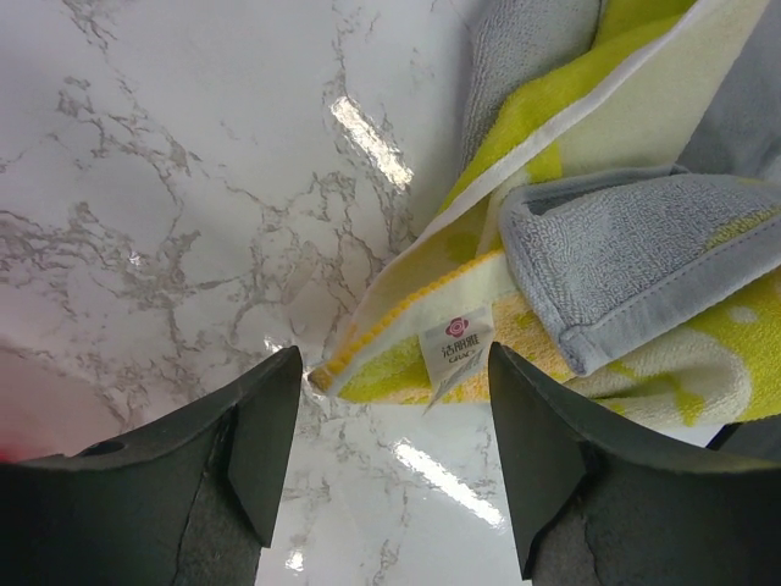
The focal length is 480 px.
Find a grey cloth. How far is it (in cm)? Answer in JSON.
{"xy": [614, 265], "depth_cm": 16.9}
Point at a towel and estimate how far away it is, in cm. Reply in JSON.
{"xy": [570, 109], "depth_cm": 16.5}
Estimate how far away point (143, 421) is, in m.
0.18
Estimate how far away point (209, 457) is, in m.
0.08
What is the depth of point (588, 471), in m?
0.07
